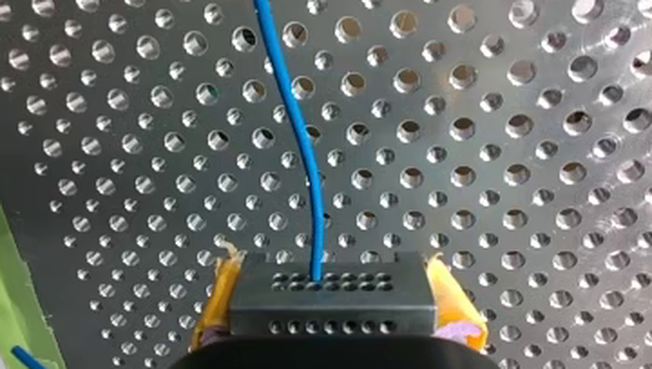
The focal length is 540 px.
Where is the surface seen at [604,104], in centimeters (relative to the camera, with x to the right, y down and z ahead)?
(9.9, -2.9, 19.7)

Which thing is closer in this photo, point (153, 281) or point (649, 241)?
point (649, 241)

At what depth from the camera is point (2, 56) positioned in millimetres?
231

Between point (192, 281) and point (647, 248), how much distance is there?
0.665 ft

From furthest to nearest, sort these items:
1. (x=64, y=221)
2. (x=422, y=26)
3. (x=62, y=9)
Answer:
1. (x=64, y=221)
2. (x=62, y=9)
3. (x=422, y=26)

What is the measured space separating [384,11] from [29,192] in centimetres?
18.8

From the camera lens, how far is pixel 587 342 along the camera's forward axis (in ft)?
0.801

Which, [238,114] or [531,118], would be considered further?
[238,114]

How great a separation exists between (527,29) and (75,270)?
0.785 ft

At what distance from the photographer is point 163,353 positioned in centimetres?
29.9

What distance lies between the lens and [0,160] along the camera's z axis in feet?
0.842

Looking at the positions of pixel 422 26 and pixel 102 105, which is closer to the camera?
pixel 422 26

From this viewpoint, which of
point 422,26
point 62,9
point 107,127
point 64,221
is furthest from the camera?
point 64,221

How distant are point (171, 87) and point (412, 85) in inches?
3.82

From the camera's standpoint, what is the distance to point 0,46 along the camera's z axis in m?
0.229

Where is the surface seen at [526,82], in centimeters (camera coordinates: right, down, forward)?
(7.2, -3.7, 19.8)

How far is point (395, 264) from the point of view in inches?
4.66

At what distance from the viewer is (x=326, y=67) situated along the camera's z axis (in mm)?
209

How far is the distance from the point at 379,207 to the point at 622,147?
94 millimetres

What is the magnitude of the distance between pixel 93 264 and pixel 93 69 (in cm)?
10.4

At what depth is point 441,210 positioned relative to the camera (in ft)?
0.746

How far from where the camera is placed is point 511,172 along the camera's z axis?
218mm

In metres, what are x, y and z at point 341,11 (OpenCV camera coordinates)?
(0.006, -0.062, 0.199)
